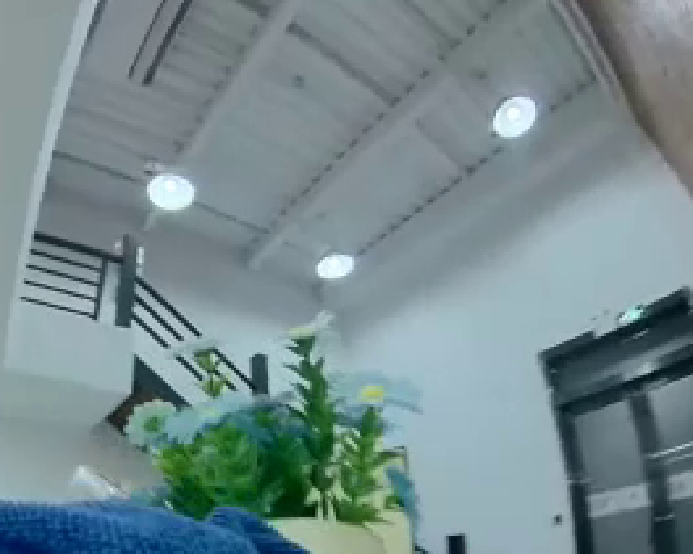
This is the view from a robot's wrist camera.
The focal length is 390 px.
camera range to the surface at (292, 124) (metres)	5.1
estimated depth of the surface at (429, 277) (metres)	6.3
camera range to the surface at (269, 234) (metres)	6.4
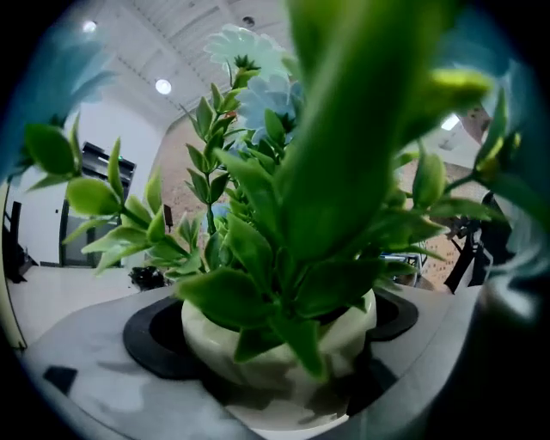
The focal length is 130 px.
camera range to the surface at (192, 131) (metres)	2.7
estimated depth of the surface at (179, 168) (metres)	2.5
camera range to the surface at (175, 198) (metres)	2.4
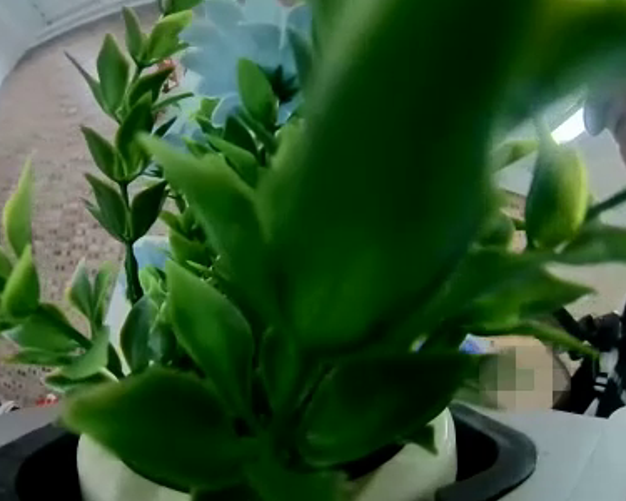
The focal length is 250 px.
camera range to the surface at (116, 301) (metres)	1.3
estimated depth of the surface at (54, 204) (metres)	1.5
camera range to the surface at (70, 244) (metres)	1.4
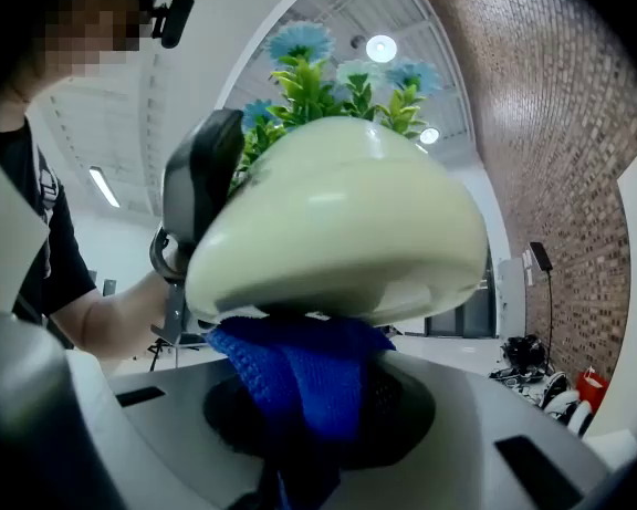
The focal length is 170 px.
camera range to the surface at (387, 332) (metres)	4.1
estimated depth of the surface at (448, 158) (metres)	4.0
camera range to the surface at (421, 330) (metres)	3.9
